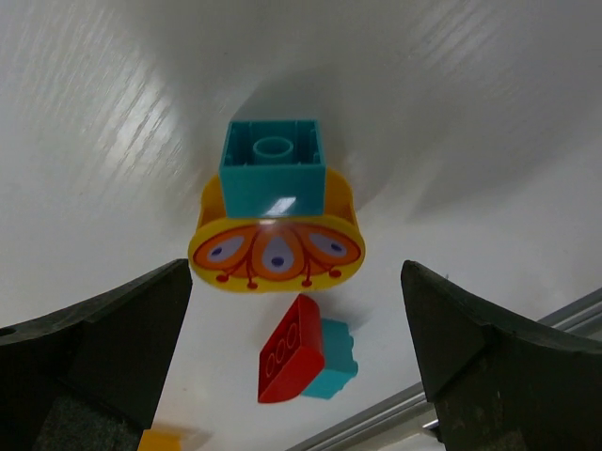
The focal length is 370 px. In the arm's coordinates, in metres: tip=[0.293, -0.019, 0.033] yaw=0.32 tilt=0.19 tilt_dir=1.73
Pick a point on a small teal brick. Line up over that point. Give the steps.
Small teal brick: at (273, 166)
Where the gripper would land: (294, 270)
Error right in the picture ≈ -0.005 m
Error up in the picture ≈ 0.053 m
Picture right, in the arm's axes = (cos(yaw), sin(yaw)) = (cos(0.32), sin(0.32)) = (0.949, 0.315)
Picture up, in the arm's axes = (-sin(yaw), cos(yaw)) = (-0.315, 0.949)
Move = error right * picture right + error up * picture up = -0.005 * (0.949, 0.315) + 0.053 * (-0.315, 0.949) = (-0.021, 0.049) m
Target = tip + move = (0.293, -0.019) + (-0.021, 0.049) = (0.272, 0.030) m
Distance to move = sqrt((-0.021)^2 + 0.049^2) = 0.053 m
Lined up to begin with (within 0.02 m)? 0.053 >= 0.02, so no
